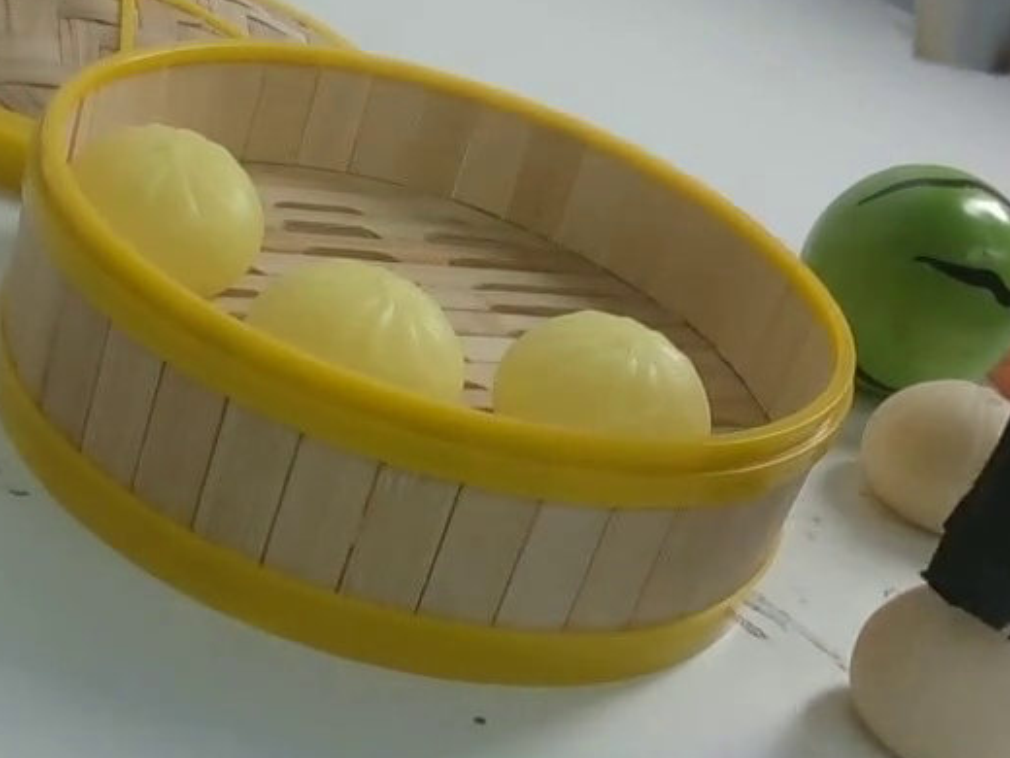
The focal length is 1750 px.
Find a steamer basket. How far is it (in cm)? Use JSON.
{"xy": [449, 543], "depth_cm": 38.7}
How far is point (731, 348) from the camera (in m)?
0.514
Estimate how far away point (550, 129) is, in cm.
54.6
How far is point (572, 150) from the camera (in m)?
0.546
